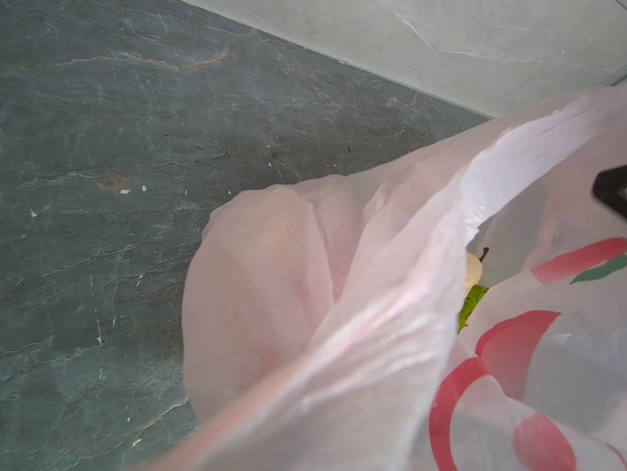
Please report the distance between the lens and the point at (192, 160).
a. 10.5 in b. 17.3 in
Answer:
a.
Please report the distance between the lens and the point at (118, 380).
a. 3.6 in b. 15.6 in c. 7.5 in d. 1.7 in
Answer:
c.
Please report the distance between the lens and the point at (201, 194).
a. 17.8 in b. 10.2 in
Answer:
b.
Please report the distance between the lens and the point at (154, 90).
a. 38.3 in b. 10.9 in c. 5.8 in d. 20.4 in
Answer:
b.
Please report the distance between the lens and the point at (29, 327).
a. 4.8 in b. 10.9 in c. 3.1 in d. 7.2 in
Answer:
d.
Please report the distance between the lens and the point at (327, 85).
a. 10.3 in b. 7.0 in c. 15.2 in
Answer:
c.
